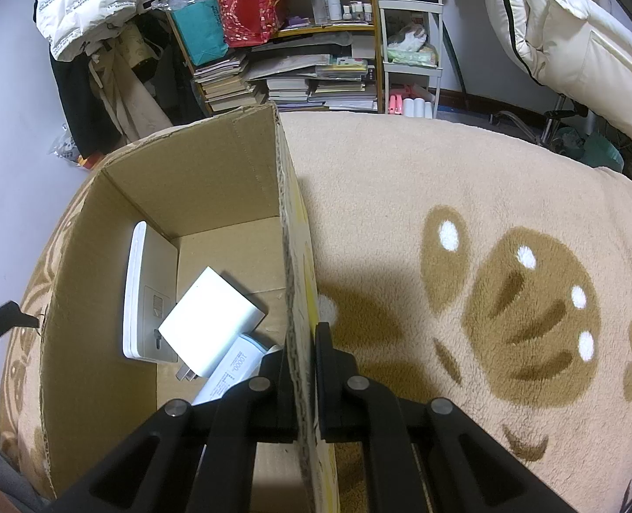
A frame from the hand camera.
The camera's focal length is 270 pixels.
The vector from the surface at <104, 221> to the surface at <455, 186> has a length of 12.0 in.
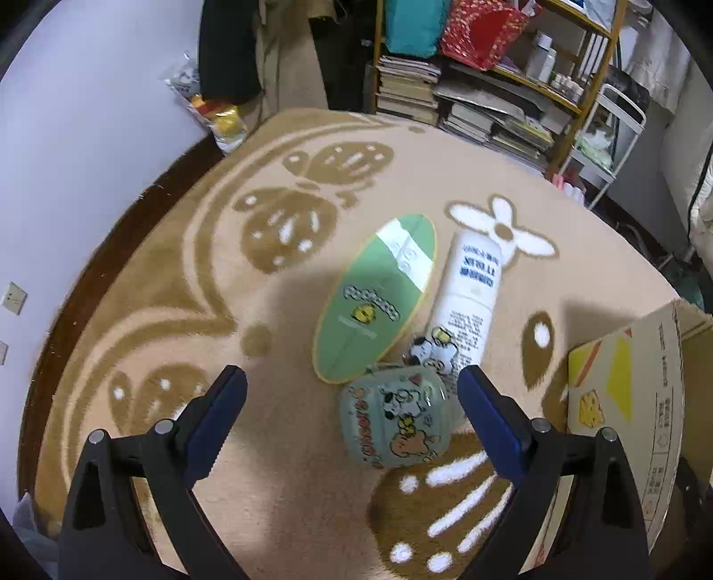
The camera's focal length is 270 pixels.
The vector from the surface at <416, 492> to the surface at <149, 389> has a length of 8.1 in.
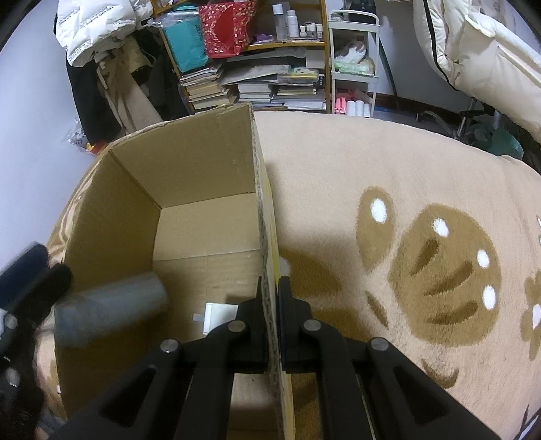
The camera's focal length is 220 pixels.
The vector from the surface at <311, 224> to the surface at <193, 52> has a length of 36.5 in.
